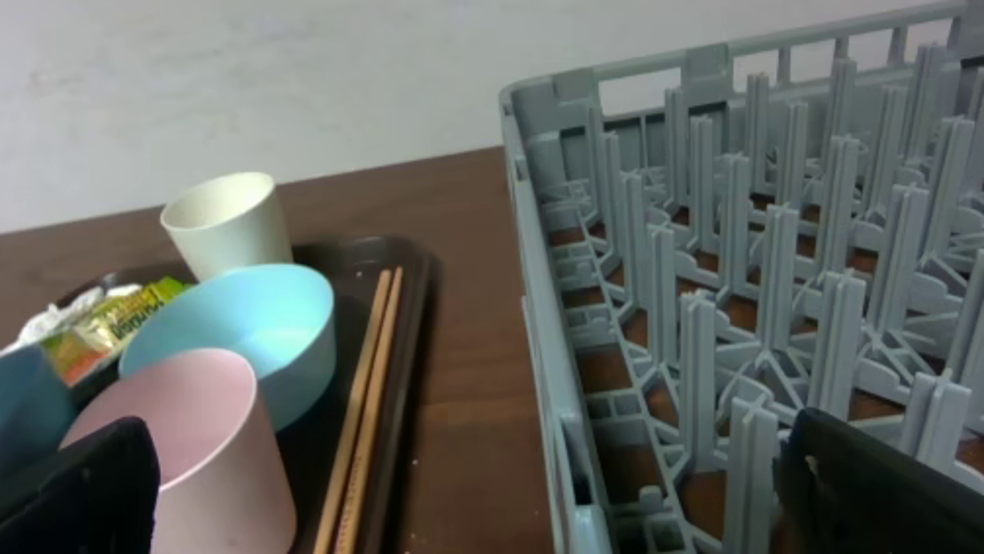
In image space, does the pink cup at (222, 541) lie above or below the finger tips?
In the picture, the pink cup at (222, 541) is below the finger tips.

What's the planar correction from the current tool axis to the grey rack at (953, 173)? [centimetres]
In gripper coordinates, pointing the fingers straight at the grey rack at (953, 173) calls for a shift of 24.4 centimetres right and 2.9 centimetres down.

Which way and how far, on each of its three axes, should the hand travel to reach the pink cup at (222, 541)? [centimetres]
The fingertips need to go 8.6 centimetres left, 12.4 centimetres down and 9.0 centimetres forward.

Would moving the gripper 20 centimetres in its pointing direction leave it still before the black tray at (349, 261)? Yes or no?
Yes.

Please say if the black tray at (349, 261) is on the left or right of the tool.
From what I can see, left.

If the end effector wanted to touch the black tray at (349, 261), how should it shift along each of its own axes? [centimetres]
In the end effector's own frame, reaching the black tray at (349, 261) takes a move of 8.4 centimetres left, 14.2 centimetres down and 35.4 centimetres forward.

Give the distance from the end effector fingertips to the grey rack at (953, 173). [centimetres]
The grey rack at (953, 173) is 33.5 centimetres away.

